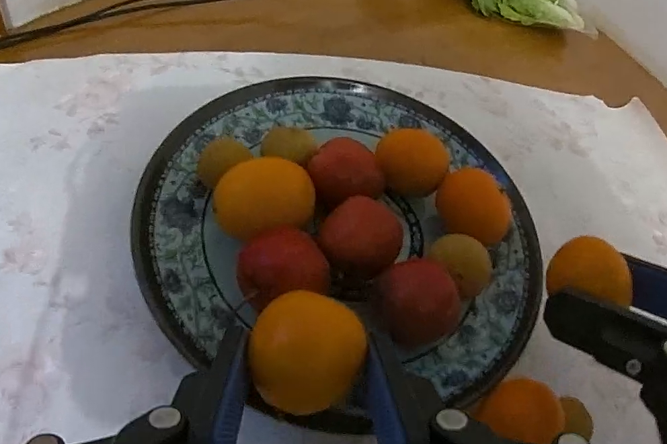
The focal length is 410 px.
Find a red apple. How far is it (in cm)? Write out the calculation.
Location: (277, 262)
Endpoints: (237, 277), (323, 255)
Apparent size = √((323 − 237)² + (277 − 255)²) = 89 px
Physical size ≈ 3.0 cm
Depth = focal length × physical size ÷ apparent size = 410 × 3.0 ÷ 89 = 13.8 cm
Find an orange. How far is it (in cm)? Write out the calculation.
Location: (306, 340)
Endpoints: (281, 410), (328, 297)
Apparent size = √((328 − 281)² + (410 − 297)²) = 122 px
Physical size ≈ 3.4 cm
Depth = focal length × physical size ÷ apparent size = 410 × 3.4 ÷ 122 = 11.4 cm
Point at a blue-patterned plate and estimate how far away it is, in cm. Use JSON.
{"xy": [183, 258], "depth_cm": 15.4}
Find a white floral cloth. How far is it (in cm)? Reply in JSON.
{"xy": [4, 326], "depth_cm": 13.4}
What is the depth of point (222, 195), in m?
0.15
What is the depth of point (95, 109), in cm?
21.2
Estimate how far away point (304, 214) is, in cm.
15.0
